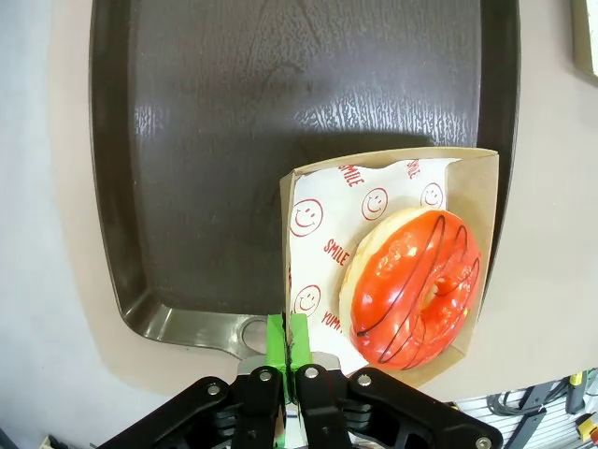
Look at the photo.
* **distance from camera to the surface at (255, 78):** 20.5cm.
* **line length the surface at (192, 152) to the surface at (125, 157):** 5.3cm.
* **Euclidean the surface at (363, 67)–the surface at (207, 208):** 14.4cm.
* **depth reading for the surface at (576, 170):** 22.0cm.
* **camera range to the surface at (402, 73):** 20.0cm.
* **the surface at (363, 67)-the surface at (207, 208) closer to camera:** The surface at (363, 67).
* **the surface at (255, 78) to the surface at (402, 73) dist:** 9.7cm.
